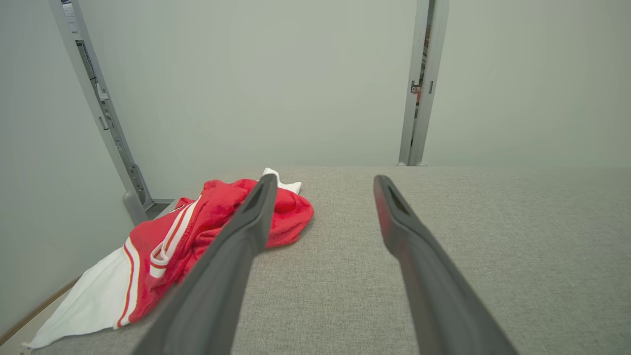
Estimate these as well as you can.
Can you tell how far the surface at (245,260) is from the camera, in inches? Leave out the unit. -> 3
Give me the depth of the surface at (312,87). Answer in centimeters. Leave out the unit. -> 72
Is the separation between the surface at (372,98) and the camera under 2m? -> Yes.
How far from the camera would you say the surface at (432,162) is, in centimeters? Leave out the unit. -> 80
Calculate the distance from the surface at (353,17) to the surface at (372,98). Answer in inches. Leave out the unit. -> 9
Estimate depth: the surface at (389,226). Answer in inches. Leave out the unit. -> 3
